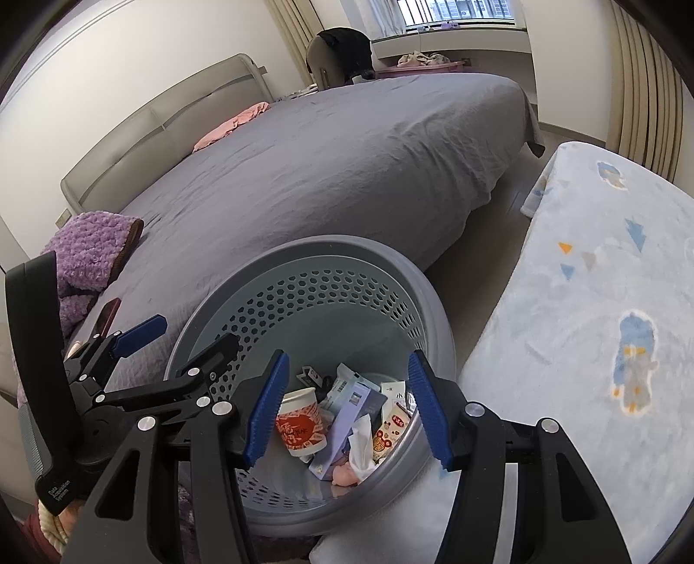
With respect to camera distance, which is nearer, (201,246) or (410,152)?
(201,246)

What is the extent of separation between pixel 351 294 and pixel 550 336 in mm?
208

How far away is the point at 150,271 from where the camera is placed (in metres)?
0.352

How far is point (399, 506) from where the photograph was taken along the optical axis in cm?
11.5

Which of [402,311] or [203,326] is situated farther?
[203,326]

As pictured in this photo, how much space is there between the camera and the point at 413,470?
0.118 m

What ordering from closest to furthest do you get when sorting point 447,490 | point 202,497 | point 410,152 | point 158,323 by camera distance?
point 202,497
point 447,490
point 158,323
point 410,152

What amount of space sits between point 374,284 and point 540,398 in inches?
7.06

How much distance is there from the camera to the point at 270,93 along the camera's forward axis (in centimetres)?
176.1

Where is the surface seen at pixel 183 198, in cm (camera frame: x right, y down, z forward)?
(-45.2, -26.6, 59.2)

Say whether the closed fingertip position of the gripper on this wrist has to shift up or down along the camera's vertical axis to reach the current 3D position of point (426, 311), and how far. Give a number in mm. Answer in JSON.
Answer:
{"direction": "up", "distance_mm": 27}

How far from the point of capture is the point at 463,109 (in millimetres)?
456

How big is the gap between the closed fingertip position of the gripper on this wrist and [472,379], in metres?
0.082

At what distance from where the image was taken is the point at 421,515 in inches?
4.27

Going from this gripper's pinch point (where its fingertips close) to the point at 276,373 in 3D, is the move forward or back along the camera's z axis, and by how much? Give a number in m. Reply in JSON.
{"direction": "back", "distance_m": 0.027}

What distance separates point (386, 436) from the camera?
313 millimetres

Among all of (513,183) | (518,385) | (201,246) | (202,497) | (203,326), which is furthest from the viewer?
(513,183)

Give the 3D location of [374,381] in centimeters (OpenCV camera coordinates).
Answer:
(4.1, 13.8, 41.6)

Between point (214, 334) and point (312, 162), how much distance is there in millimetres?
298

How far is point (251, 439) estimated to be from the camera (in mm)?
68

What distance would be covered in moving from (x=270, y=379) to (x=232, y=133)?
1730mm

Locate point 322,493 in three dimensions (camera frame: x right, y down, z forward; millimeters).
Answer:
(-36, 269, 290)

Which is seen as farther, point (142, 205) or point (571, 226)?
point (142, 205)

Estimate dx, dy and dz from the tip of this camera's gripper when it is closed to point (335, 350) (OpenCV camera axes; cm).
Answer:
(-2.1, 4.5, 26.3)

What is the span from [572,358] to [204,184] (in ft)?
2.555

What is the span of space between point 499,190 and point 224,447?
113.2 centimetres

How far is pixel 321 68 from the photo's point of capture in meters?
1.339
